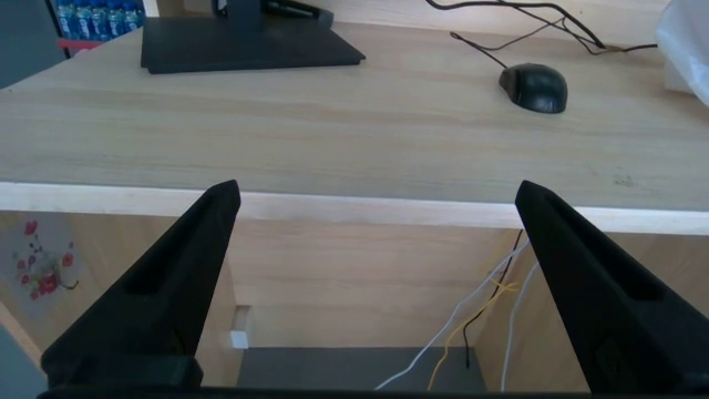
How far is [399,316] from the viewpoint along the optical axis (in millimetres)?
945

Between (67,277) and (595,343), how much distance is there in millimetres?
303

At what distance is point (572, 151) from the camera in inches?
9.98

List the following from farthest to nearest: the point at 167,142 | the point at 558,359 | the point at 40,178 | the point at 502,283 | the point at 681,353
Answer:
the point at 502,283, the point at 558,359, the point at 167,142, the point at 40,178, the point at 681,353

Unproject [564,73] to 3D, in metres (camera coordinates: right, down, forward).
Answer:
(0.236, -0.146, 0.396)

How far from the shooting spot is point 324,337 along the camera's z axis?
3.287ft

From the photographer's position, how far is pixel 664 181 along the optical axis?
23.2 centimetres

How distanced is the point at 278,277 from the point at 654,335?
818 millimetres

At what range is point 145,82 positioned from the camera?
11.55 inches

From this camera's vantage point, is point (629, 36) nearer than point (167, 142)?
No

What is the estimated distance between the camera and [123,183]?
7.47 inches

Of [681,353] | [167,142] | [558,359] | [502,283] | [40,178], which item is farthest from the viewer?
[502,283]

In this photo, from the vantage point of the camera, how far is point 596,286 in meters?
0.09

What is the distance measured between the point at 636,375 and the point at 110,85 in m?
0.35

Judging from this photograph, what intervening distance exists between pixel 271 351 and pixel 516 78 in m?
0.93

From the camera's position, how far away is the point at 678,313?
7.4 centimetres

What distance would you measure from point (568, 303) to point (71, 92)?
339mm

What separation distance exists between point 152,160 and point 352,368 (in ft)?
2.99

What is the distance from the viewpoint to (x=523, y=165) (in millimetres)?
234

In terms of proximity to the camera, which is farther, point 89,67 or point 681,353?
point 89,67

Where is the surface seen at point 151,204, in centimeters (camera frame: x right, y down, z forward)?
(-10.8, 0.0, 19.2)

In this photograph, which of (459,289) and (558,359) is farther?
(459,289)

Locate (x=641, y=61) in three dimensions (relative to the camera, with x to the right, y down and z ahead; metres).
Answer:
(0.377, -0.187, 0.461)
